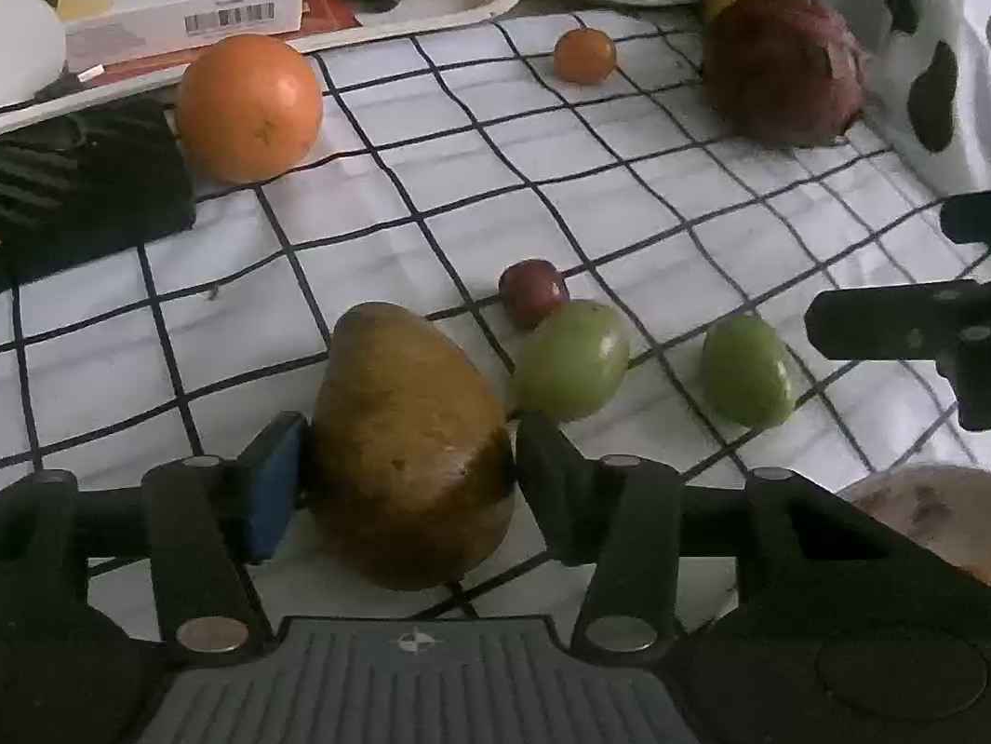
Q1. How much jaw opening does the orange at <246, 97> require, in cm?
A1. 4.5

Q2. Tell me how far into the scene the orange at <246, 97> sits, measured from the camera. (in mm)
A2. 196

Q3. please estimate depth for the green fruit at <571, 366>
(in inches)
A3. 6.4

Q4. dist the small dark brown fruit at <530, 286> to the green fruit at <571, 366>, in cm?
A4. 3.1

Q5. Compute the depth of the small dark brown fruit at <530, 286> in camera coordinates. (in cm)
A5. 18.7

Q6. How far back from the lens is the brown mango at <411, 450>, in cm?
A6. 11.8

